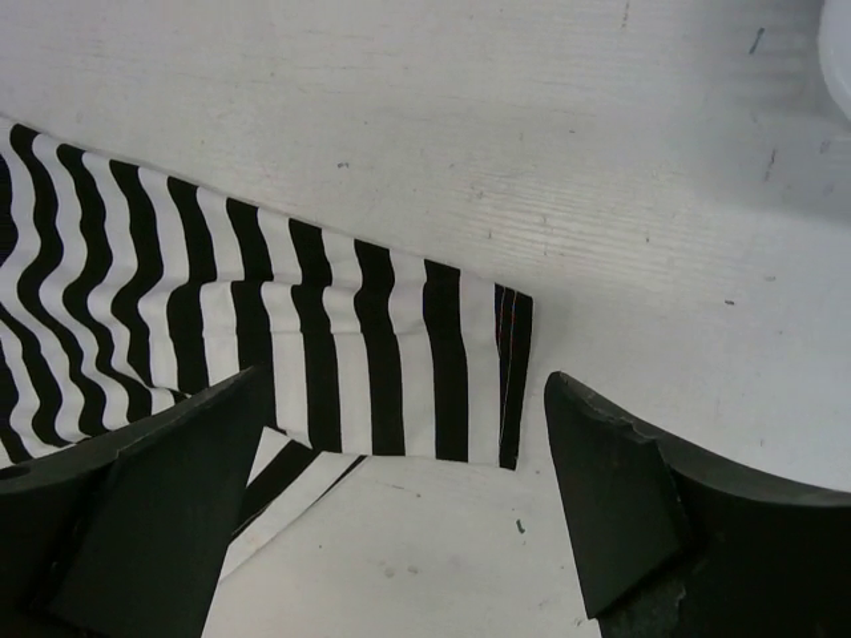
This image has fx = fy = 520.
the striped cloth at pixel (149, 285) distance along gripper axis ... 6.2 inches
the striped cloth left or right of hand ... left
